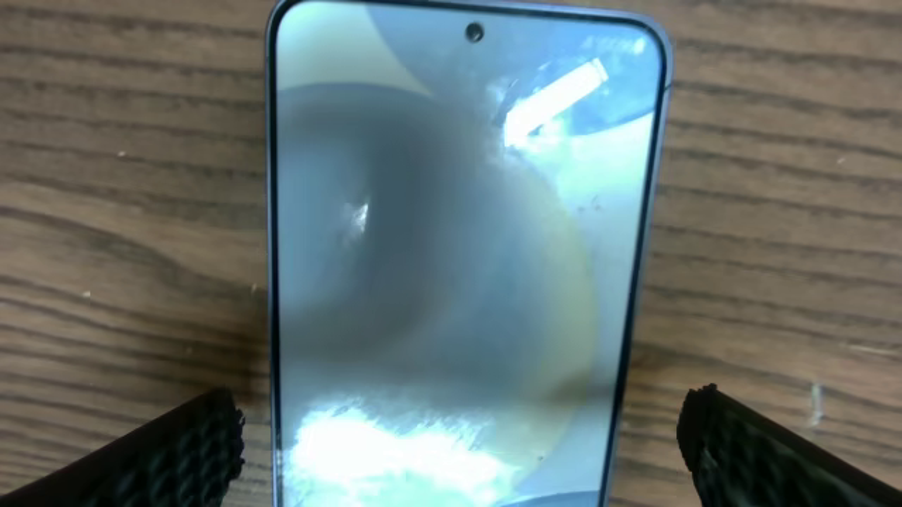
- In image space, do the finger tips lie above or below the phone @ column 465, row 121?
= Below.
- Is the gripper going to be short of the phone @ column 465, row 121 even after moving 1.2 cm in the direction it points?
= Yes.
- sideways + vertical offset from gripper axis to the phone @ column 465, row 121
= Right by 0.4 cm, up by 5.6 cm.
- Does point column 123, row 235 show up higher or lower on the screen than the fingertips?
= Higher.
